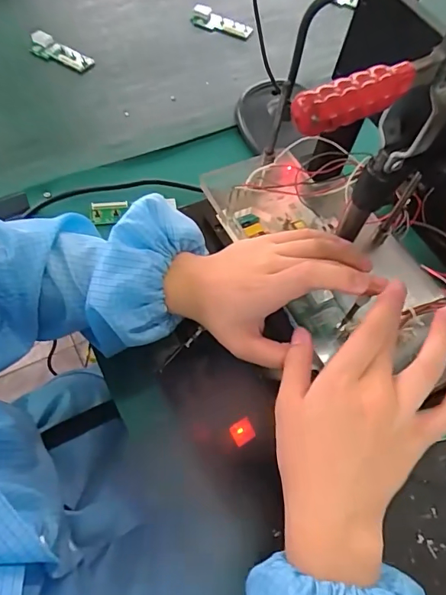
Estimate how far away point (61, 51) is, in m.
0.685
